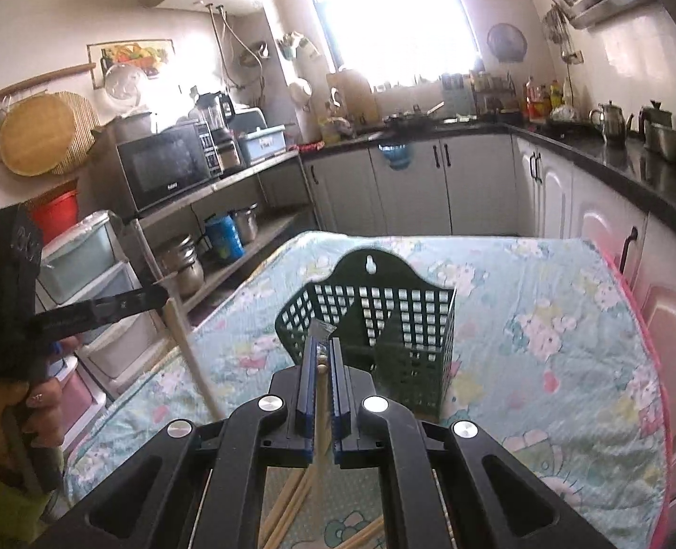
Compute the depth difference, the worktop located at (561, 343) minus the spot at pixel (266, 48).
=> approximately -126.2 centimetres
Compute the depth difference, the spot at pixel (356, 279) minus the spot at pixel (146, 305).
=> approximately 14.1 centimetres
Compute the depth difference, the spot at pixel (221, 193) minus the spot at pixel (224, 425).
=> approximately 155.2 centimetres
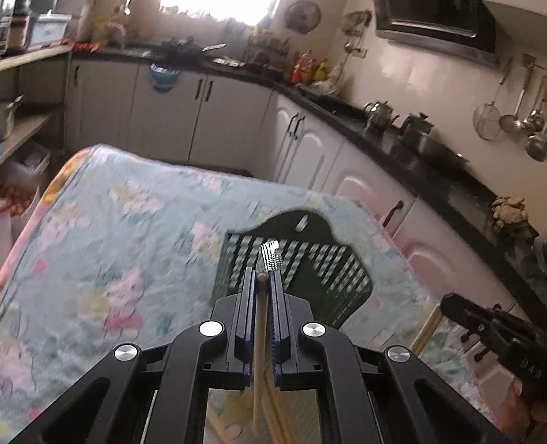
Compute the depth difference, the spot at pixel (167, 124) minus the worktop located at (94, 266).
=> approximately 116.1 centimetres
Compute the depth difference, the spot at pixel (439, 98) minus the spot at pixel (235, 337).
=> approximately 101.0 centimetres
